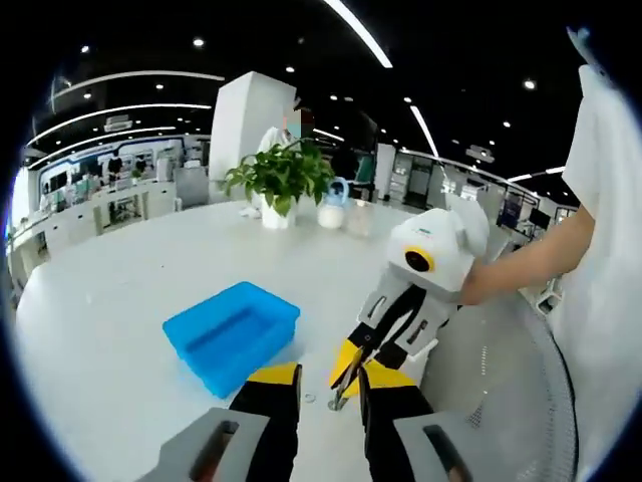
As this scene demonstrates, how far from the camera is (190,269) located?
0.425 metres

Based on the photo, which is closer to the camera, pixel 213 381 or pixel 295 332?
pixel 213 381

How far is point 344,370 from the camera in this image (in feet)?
0.565

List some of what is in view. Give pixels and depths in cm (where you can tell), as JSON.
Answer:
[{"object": "white jug", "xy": [331, 211], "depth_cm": 80.3}, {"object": "potted plant", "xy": [279, 180]}]

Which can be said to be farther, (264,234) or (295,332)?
(264,234)

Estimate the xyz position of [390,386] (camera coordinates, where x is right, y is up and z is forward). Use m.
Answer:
(0.026, -0.056, 0.080)

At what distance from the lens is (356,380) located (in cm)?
16.2

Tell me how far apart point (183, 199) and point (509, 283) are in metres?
2.808

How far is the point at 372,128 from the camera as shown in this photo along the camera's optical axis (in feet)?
5.528

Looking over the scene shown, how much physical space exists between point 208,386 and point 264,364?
0.089 metres

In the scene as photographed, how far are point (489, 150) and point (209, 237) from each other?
5488 millimetres

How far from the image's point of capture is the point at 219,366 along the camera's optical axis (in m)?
0.228

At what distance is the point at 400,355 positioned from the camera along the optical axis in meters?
0.161

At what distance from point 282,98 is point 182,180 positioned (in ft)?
6.956

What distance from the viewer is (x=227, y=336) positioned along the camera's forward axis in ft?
0.913

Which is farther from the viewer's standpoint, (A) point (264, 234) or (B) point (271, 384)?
(A) point (264, 234)

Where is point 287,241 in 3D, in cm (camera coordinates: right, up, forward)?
(-14.4, 6.3, 66.6)

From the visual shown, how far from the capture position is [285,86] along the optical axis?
2.587 meters
